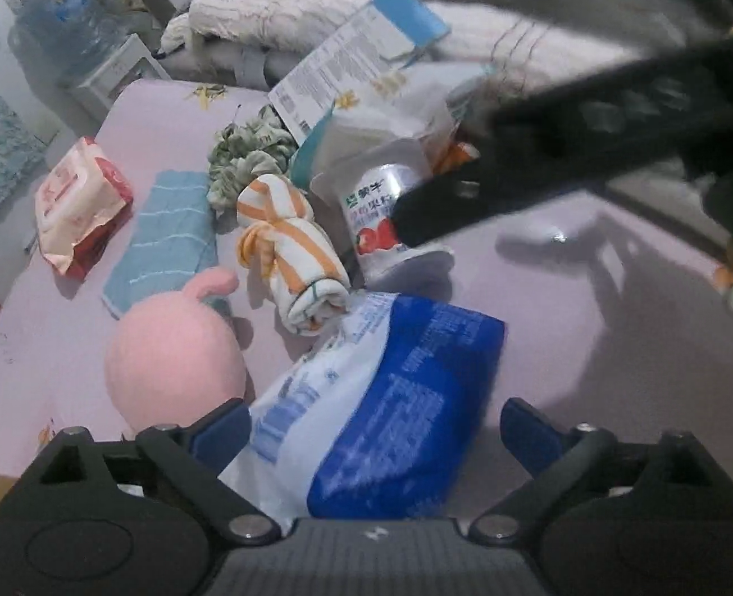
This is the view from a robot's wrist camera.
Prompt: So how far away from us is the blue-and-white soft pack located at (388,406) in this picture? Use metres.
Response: 0.144

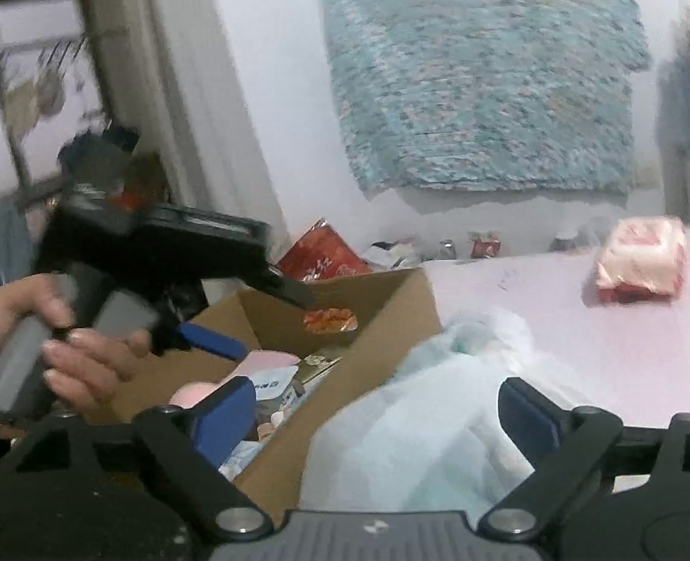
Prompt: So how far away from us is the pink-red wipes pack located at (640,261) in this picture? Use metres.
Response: 0.516

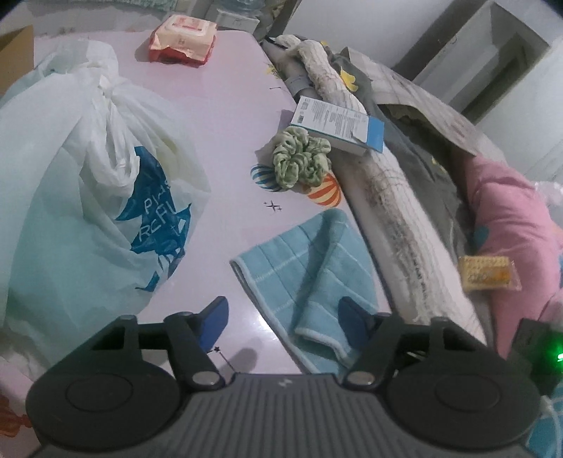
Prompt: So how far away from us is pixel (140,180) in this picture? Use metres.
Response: 0.137

